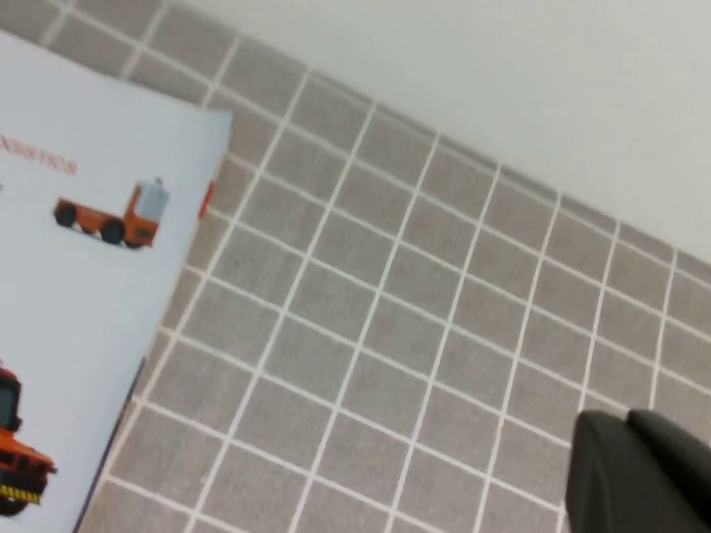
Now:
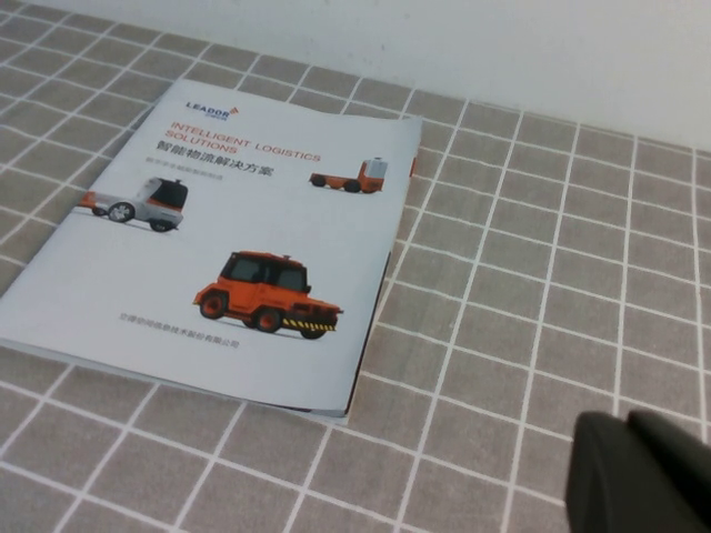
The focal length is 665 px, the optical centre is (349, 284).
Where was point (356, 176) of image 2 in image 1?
[121, 211]
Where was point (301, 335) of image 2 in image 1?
out of view
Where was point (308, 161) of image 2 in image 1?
[57, 173]
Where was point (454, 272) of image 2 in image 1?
[226, 389]
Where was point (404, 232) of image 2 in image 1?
[176, 314]
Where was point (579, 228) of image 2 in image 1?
[395, 317]
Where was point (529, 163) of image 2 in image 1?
[362, 200]
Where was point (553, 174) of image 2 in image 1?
[386, 223]
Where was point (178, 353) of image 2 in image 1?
out of view
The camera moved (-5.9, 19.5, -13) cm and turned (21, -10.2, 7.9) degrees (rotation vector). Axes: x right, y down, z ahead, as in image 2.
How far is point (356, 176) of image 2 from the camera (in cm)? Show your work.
In image 1: (121, 211)
Lens distortion: small
Without the rotation = (121, 211) rotated by (-21, 10.2, -7.9) degrees = (251, 481)
Shift in y = 481 - 176 = 305 px
Pixels from centre = 481 - 284 = 197 px
Depth = (focal length * move down - pixels from centre * move ahead) / shift = (665 * 19.5 - 197 * (-13)) / 305 = (12967.5 - (-2561)) / 305 = 15528.5 / 305 = 50.9 cm
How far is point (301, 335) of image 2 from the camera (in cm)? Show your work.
In image 1: out of view, so can't triangulate
Depth ≈ 40.0 cm
